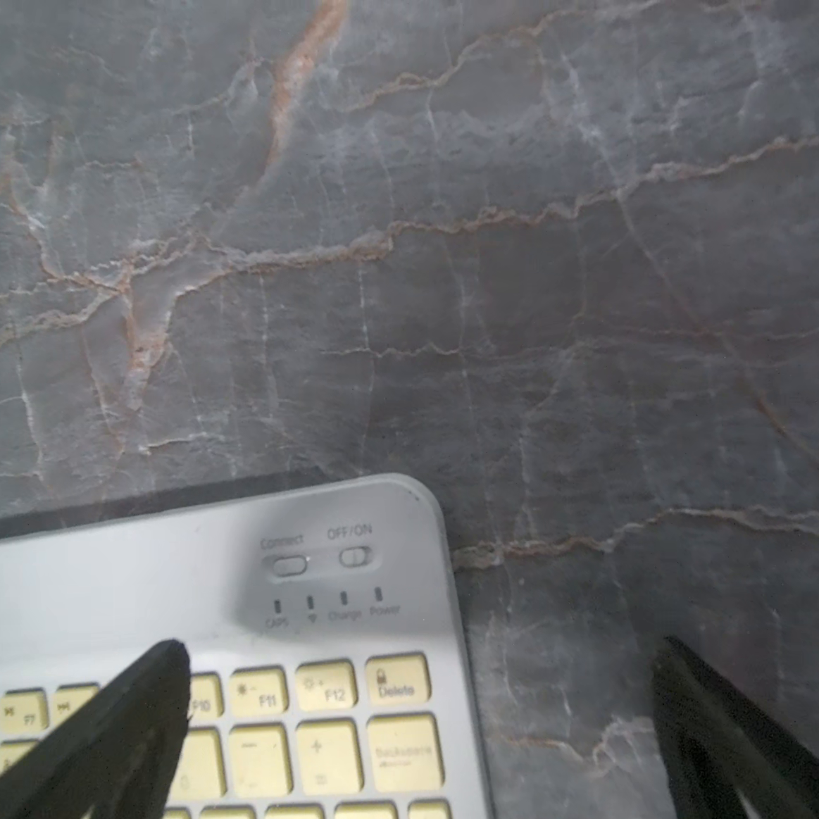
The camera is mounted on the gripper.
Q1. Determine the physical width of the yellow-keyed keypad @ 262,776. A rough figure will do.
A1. 14 mm.

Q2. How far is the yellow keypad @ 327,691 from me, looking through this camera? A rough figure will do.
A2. 108 mm.

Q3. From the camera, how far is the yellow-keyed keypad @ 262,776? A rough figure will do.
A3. 110 mm.

